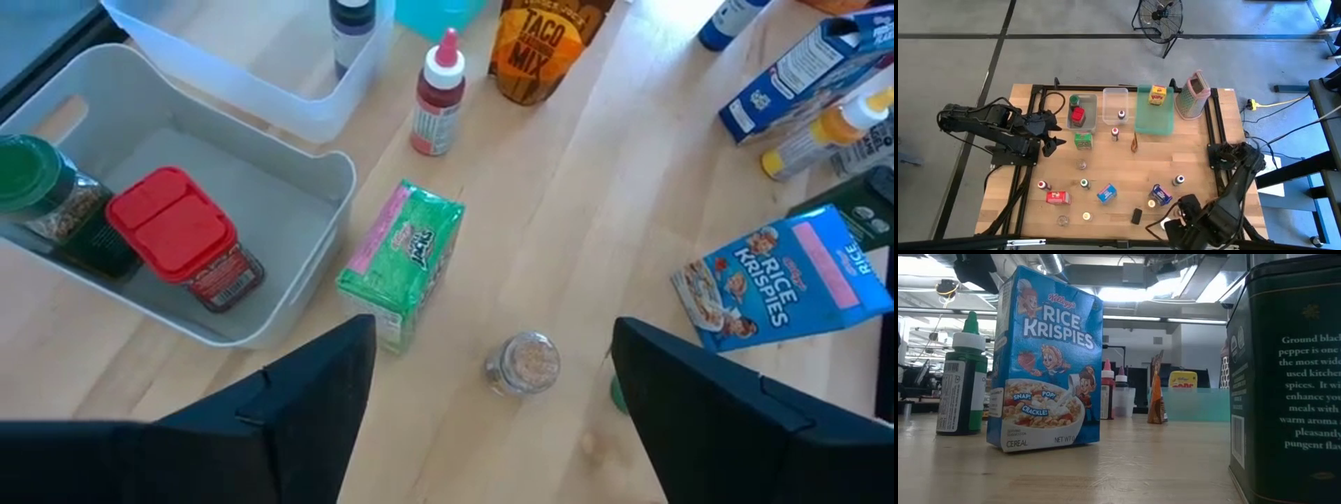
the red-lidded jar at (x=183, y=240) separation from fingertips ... 214 mm
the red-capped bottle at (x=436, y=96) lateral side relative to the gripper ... left
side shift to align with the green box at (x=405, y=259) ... left 33 mm
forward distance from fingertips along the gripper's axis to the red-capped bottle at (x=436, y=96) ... 246 mm
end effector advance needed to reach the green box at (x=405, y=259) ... 115 mm
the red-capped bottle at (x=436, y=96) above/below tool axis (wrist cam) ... up 52 mm
